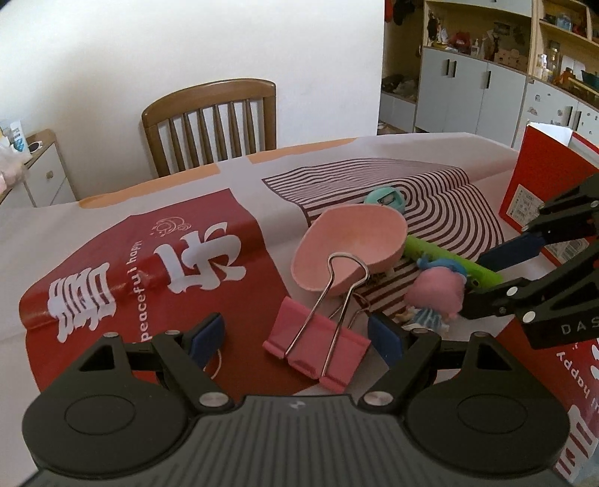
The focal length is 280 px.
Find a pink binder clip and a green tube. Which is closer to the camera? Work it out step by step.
Pink binder clip: at (327, 352), depth ≈ 13.1 cm
Green tube: at (416, 247), depth ≈ 18.8 cm
Comparison: 13.1 < 18.8
Closer: pink binder clip
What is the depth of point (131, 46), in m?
0.56
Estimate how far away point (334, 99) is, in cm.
100.0
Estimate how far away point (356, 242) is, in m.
0.17
